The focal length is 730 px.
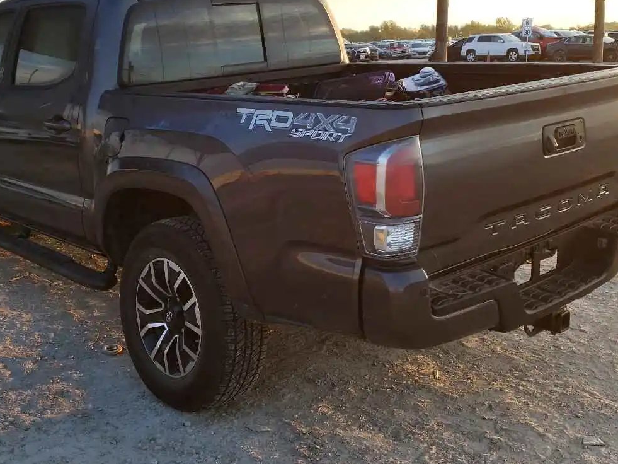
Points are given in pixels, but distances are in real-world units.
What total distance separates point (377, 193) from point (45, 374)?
7.60 feet

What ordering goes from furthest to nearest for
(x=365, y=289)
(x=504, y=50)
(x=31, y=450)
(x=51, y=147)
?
(x=504, y=50) > (x=51, y=147) > (x=31, y=450) > (x=365, y=289)

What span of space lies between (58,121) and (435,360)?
2434mm

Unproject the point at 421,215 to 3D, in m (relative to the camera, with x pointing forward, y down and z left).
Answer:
(2.60, -0.06, -0.40)

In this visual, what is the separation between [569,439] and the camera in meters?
3.27

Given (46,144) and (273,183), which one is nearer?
(273,183)

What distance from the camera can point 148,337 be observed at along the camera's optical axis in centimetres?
356

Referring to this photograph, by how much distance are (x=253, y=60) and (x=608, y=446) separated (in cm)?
273

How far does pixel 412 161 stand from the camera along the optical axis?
8.29ft

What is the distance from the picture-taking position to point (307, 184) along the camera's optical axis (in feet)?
8.85

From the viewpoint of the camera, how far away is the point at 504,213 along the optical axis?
298 centimetres

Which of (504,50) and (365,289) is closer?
(365,289)

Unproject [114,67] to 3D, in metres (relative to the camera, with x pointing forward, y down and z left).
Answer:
(3.65, -0.85, 1.00)

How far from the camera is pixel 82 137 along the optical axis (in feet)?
12.3

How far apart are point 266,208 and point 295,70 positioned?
2.01m

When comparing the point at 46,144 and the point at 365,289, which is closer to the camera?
the point at 365,289

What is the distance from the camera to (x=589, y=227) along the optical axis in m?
3.45

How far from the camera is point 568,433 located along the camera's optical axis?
331cm

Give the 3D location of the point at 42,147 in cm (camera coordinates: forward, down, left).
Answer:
(408, -49, 154)

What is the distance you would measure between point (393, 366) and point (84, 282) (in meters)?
1.73

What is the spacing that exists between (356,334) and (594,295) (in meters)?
2.75

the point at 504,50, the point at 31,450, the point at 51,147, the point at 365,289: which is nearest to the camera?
the point at 365,289

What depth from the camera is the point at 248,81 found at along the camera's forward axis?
14.0ft
